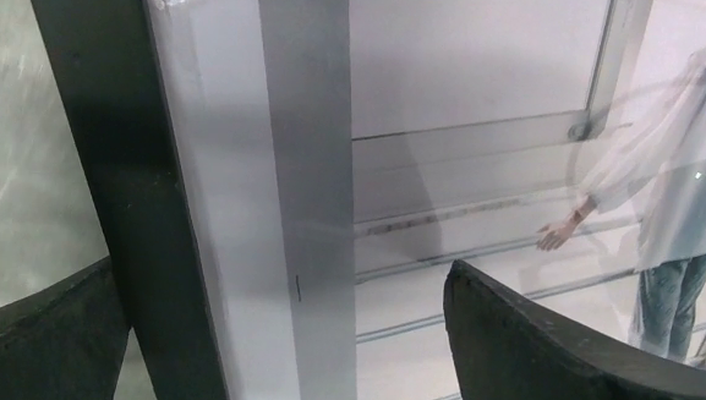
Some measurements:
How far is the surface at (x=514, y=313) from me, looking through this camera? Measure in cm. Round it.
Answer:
10 cm.
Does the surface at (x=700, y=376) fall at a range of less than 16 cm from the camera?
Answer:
Yes.
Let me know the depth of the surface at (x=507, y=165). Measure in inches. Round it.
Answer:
6 in.
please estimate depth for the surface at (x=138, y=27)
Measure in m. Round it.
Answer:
0.11 m.
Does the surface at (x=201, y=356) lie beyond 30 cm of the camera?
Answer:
No.
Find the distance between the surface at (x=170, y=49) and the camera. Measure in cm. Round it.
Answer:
11 cm.
